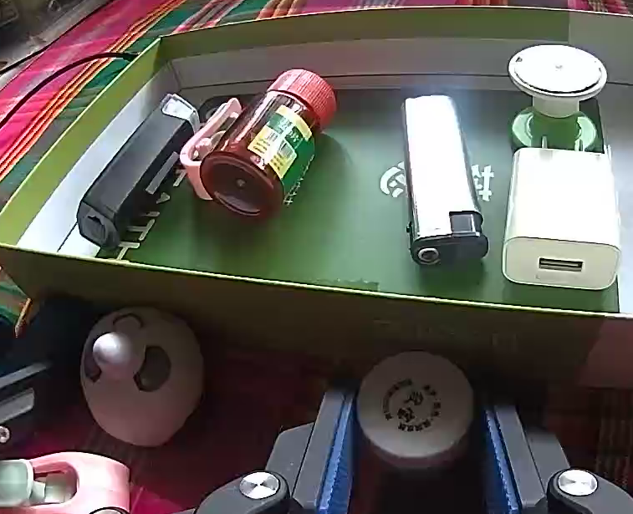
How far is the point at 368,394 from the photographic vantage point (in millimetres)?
113

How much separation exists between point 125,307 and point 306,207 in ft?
0.236

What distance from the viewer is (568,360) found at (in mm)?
108

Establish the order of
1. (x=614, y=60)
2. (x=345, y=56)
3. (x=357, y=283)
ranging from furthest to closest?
1. (x=345, y=56)
2. (x=614, y=60)
3. (x=357, y=283)

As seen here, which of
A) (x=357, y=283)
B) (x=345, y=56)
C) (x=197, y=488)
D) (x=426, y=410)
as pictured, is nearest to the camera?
(x=426, y=410)

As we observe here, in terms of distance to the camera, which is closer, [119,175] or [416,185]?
[416,185]

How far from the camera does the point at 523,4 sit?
0.835 ft

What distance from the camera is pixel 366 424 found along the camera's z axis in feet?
0.356

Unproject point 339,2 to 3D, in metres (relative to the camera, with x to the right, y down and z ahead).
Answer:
(0.009, -0.164, 0.304)

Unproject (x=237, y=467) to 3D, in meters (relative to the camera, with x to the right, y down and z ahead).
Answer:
(-0.023, 0.056, 0.130)

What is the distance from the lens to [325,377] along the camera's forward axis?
141 mm

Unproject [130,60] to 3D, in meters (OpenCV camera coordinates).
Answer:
(-0.132, -0.132, 0.320)

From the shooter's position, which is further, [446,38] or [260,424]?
[446,38]

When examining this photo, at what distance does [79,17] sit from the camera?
50.3 centimetres

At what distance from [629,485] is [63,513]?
0.142 m

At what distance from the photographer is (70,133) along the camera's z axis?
8.07 inches

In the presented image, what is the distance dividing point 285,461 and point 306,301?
0.040 meters

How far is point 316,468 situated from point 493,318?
4.8 cm

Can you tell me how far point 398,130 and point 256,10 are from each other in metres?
0.188

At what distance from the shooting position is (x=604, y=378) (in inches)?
4.35

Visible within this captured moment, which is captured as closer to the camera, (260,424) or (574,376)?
(574,376)

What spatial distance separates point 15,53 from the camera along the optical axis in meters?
0.480

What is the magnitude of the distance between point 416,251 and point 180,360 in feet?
0.246
